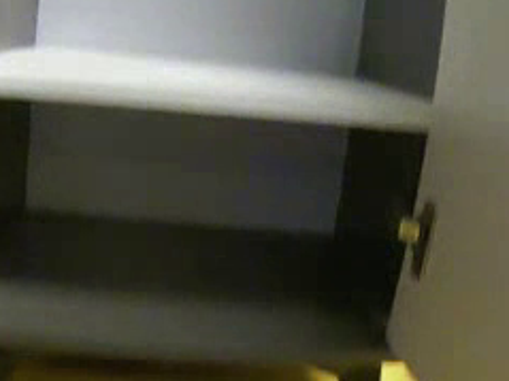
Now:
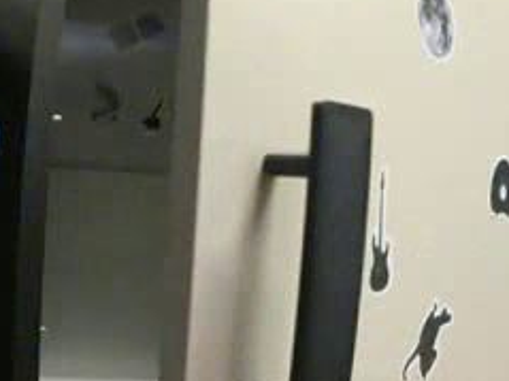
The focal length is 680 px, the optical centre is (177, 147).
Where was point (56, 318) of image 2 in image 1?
out of view
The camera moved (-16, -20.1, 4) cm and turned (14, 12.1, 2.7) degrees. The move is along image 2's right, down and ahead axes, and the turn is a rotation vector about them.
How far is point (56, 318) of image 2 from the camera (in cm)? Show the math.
Match in image 1: out of view, so can't triangulate
Estimated depth ≈ 66.8 cm
